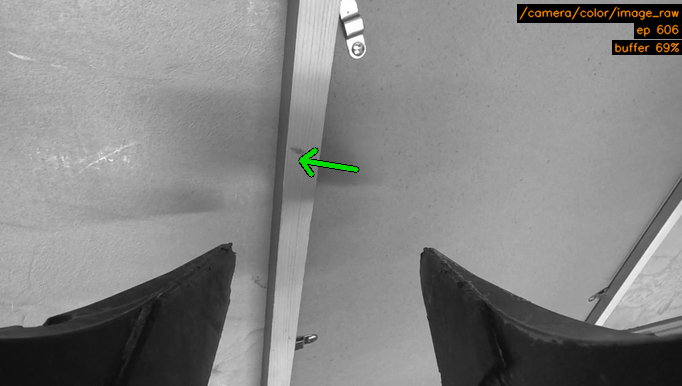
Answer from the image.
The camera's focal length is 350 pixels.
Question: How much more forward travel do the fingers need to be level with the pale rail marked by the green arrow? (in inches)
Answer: 1.3

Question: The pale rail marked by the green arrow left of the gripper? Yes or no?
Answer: Yes.

